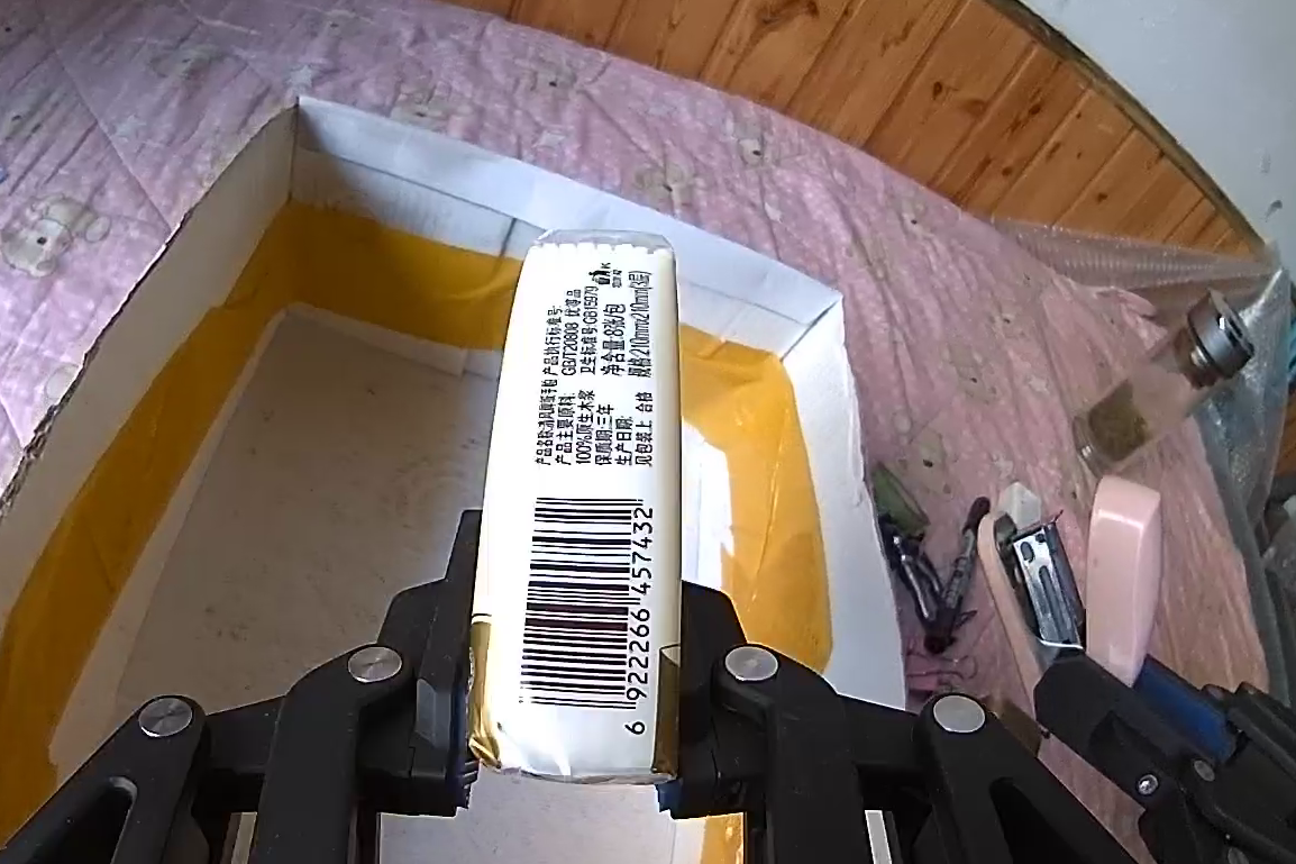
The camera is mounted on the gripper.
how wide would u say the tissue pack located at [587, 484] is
The span of the tissue pack located at [587, 484] from edge to edge is 2.3cm.
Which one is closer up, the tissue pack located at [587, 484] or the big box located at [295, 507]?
Measured from the camera, the closer of the tissue pack located at [587, 484] and the big box located at [295, 507] is the tissue pack.
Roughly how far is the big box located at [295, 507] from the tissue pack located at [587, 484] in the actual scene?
The distance separating the big box located at [295, 507] and the tissue pack located at [587, 484] is roughly 20.9cm.
